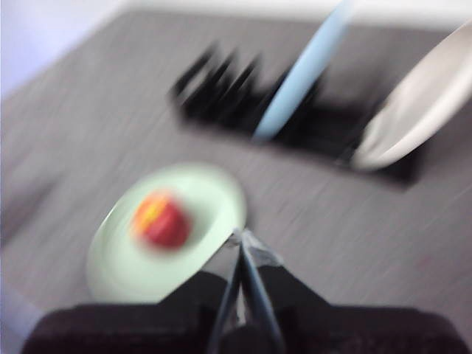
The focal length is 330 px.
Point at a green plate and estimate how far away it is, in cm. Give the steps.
Position in the image: (127, 272)
Endpoints: (93, 296), (224, 172)
Apparent span = √((224 - 93)² + (296 - 172)²) = 180 px
True span ≈ 24.9 cm
Distance from the camera = focal length × true span / apparent span = 330 × 24.9 / 180 = 45.6 cm
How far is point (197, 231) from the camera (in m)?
0.463
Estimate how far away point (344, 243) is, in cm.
41.9
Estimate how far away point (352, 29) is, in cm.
73.6
